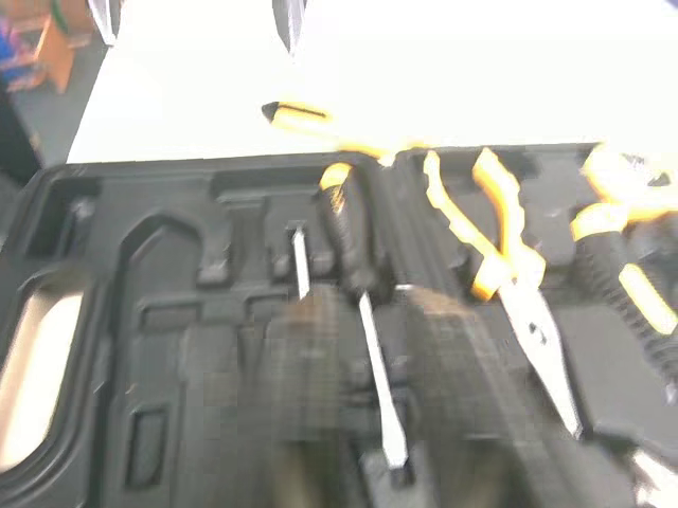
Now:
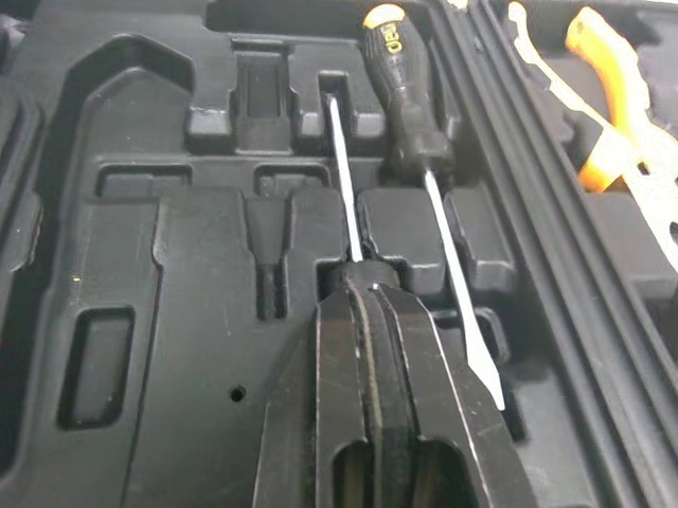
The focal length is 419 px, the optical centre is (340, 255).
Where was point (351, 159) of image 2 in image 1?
[312, 282]
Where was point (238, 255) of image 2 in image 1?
[232, 371]
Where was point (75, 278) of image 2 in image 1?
[129, 389]
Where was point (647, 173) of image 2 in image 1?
[518, 285]
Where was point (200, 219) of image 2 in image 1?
[208, 347]
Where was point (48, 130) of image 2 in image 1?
[108, 288]
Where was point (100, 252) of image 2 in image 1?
[144, 372]
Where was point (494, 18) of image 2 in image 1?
[412, 173]
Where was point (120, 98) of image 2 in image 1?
[153, 255]
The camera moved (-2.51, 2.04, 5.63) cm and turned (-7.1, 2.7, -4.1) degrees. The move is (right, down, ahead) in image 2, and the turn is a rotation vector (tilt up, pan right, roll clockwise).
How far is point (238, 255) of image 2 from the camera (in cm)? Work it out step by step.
Match in image 1: (232, 371)
Lens distortion: small
Without the rotation = (232, 371) rotated by (7.1, -2.7, 4.1) degrees = (208, 309)
Parallax in y = 309 - 255 = 54 px
Pixels from centre = 309 - 255 = 54 px
Depth = (focal length * move down - pixels from centre * move ahead) / parallax = (419 * 2.04 - 54 * 5.63) / 54 = (854.76 - 304.02) / 54 = 550.74 / 54 = 10.2 cm
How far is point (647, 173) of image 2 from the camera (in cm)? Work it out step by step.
Match in image 1: (518, 285)
Lens distortion: small
Without the rotation = (518, 285) rotated by (7.1, -2.7, 4.1) degrees = (494, 245)
Parallax in x = 494 - 647 = -153 px
Pixels from centre = 494 - 340 = 154 px
Depth = (focal length * move right - pixels from centre * move ahead) / parallax = (419 * (-2.51) - 154 * 5.63) / (-153) = (-1051.69 - 867.02) / (-153) = -1918.71 / (-153) = 12.5 cm
